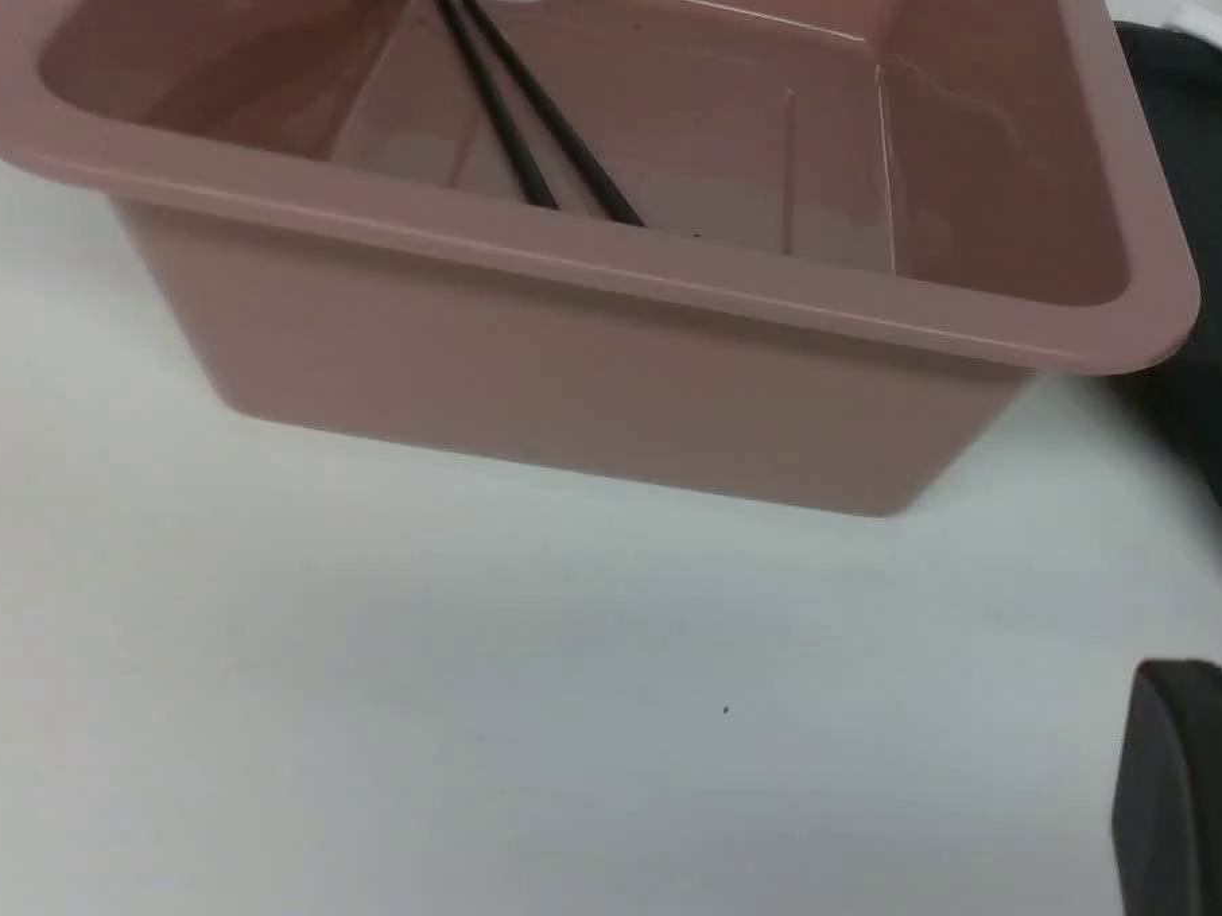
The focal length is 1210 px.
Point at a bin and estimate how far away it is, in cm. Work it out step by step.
Position in the image: (566, 352)
Edges: (125, 231), (1182, 231)
Span in the image = 1182 - 125 = 1057 px
Real span ≈ 20.1 cm
Distance from the camera = focal length × real span / span in the image = 1210 × 20.1 / 1057 = 23.0 cm
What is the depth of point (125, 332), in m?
0.290
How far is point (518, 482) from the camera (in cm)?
28.5
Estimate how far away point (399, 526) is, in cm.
26.8
